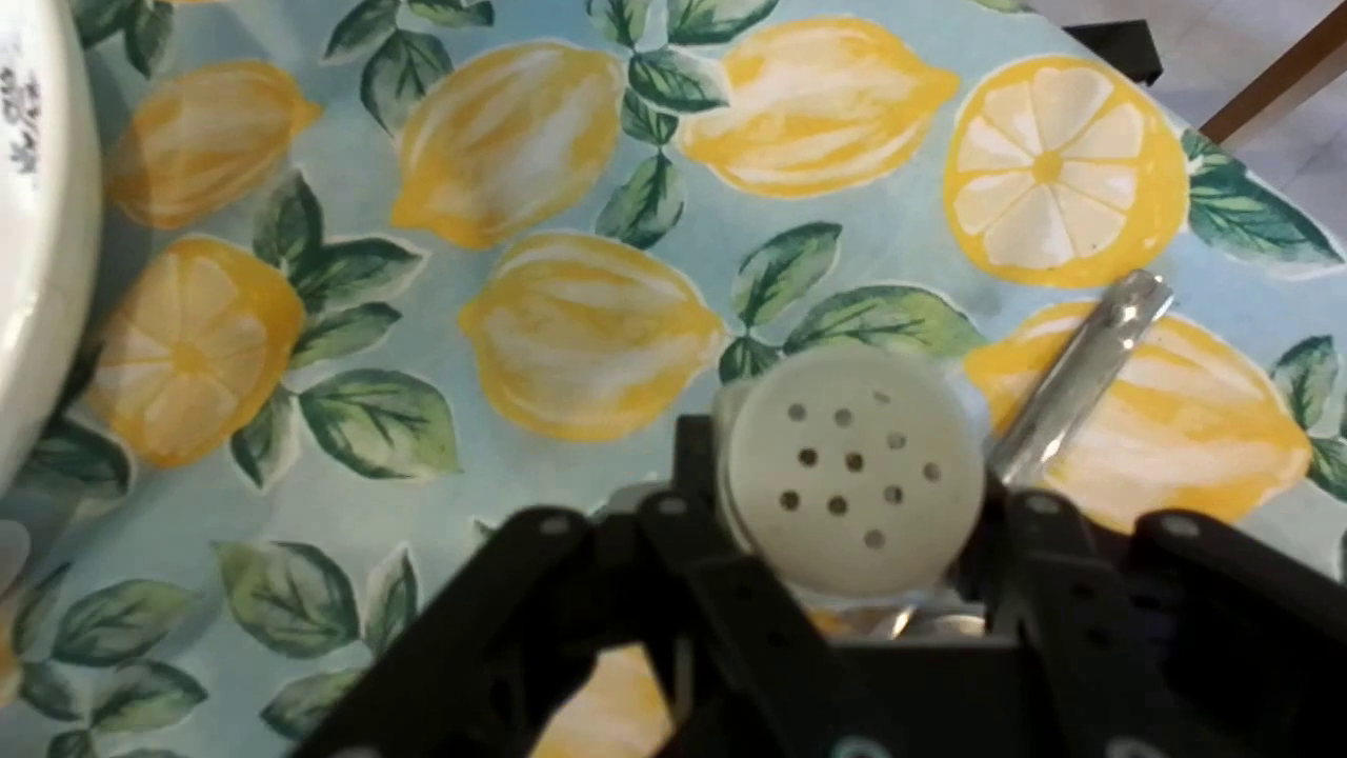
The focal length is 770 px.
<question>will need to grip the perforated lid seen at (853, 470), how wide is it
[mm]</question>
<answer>~40 mm</answer>
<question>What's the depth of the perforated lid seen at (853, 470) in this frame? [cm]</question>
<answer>~11.9 cm</answer>
